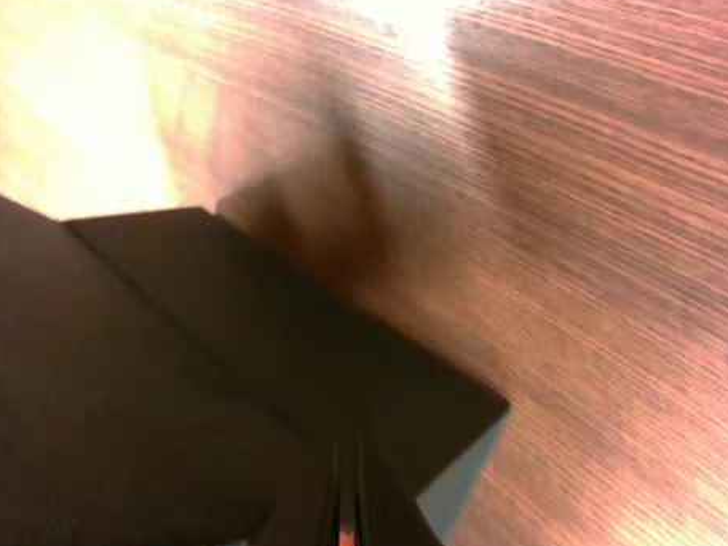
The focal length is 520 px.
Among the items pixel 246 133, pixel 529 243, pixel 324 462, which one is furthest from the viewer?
pixel 246 133

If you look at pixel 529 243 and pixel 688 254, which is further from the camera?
pixel 529 243

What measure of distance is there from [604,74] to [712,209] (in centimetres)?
5.3

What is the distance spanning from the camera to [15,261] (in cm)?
17.0

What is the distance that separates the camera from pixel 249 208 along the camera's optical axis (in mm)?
278

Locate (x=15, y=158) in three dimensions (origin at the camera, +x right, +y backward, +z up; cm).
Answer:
(-33.2, -47.7, 10.9)

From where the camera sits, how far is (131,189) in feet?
1.157

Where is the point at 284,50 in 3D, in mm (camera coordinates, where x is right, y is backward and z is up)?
(-38, -245, 106)

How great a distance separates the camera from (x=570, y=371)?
0.614 feet

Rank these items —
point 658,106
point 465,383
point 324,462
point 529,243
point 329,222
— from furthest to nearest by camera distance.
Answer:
1. point 329,222
2. point 465,383
3. point 529,243
4. point 658,106
5. point 324,462

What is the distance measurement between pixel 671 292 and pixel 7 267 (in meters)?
0.212

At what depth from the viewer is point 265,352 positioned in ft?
0.625

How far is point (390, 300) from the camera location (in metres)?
0.231

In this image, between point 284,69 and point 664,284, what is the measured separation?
18.6 centimetres

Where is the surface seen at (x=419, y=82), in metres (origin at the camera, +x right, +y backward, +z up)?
(0.022, -0.204, 0.075)

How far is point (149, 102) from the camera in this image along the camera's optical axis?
0.322m

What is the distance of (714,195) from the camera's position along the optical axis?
15.2 centimetres

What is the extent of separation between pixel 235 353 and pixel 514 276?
106mm

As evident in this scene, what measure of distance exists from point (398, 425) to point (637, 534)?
0.093 metres

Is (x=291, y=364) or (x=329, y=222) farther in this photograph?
(x=329, y=222)

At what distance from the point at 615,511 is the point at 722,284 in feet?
0.290

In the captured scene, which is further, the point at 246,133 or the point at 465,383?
the point at 246,133

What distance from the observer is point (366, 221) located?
23.2cm
